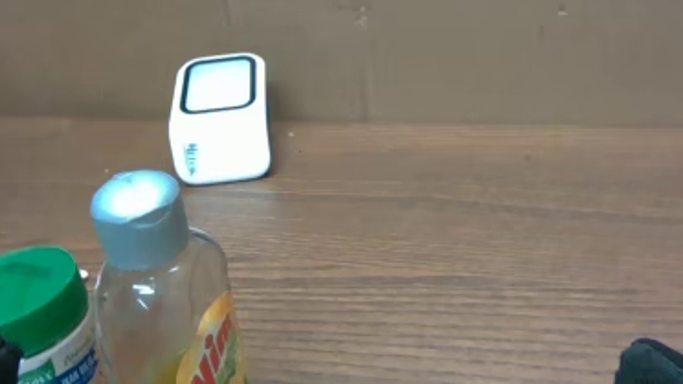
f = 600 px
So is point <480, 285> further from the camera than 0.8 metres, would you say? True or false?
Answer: False
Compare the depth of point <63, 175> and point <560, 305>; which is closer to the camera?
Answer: Point <560, 305>
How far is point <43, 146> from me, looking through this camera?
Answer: 0.678 metres
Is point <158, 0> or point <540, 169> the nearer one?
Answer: Point <540, 169>
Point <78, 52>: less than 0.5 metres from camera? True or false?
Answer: False
